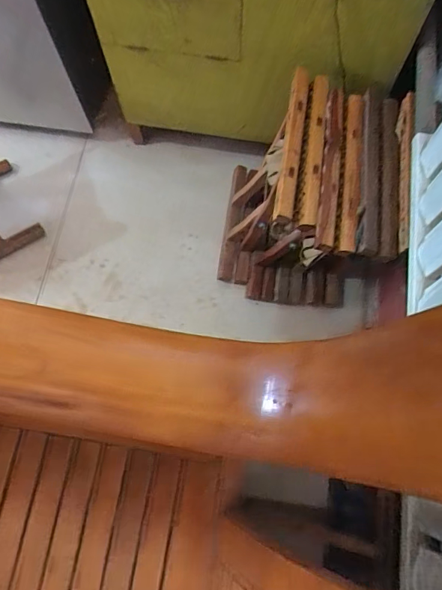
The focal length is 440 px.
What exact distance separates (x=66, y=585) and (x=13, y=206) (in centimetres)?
95.1

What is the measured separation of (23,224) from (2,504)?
0.78m

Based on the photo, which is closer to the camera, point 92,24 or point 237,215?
point 92,24

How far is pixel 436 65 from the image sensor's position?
0.87 m

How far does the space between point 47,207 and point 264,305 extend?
0.65 m

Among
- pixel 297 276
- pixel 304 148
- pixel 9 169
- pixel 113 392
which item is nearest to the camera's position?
pixel 113 392

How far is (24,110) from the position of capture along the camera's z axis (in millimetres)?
1235

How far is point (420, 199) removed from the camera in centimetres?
71.7

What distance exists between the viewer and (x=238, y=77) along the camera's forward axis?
3.254ft

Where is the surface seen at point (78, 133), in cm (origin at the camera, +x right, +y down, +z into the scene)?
(-40.5, -45.8, 124.3)

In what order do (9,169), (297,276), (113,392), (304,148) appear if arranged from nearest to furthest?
(113,392) < (304,148) < (297,276) < (9,169)

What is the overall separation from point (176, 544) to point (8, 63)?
4.005ft

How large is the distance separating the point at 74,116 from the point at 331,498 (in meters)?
1.13

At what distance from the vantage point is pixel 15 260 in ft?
3.79

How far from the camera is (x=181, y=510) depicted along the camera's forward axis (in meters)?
0.65

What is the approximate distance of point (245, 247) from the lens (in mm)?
1084

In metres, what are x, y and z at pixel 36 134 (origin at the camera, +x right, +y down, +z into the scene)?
(-0.539, -0.468, 1.282)

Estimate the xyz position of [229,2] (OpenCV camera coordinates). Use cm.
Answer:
(1.6, -53.8, 80.4)

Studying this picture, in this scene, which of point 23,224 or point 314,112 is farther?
point 23,224

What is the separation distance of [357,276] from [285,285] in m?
0.17

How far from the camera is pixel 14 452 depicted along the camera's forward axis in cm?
66.7

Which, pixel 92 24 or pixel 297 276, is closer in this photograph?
pixel 92 24

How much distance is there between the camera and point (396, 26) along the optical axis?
2.704ft
